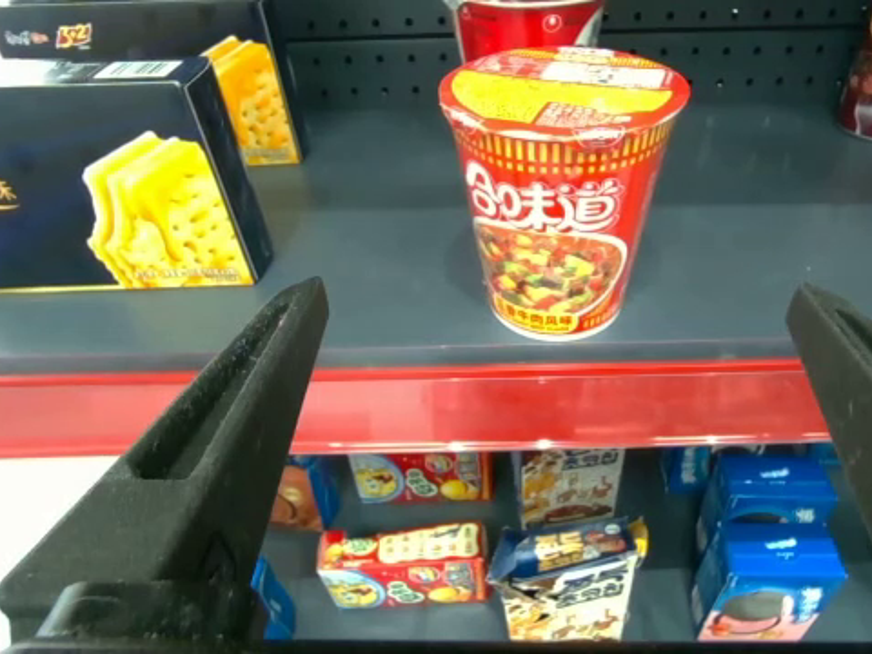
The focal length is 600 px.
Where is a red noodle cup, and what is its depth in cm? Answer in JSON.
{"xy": [560, 111], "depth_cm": 19.8}
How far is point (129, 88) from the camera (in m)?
0.225
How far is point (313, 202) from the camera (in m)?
0.346
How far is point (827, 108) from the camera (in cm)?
44.5
